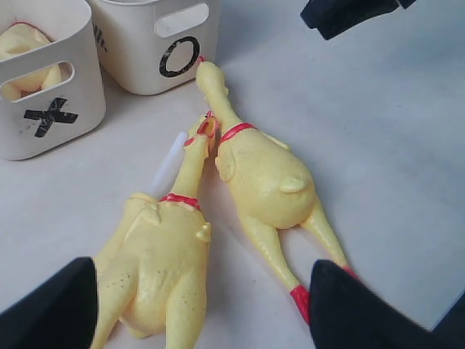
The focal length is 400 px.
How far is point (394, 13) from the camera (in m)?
0.719
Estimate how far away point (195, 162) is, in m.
0.452
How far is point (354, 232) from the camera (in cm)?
44.0
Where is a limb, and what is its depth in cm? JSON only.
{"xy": [188, 299], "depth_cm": 32.1}
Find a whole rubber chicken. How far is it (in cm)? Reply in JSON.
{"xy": [151, 264], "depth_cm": 33.1}
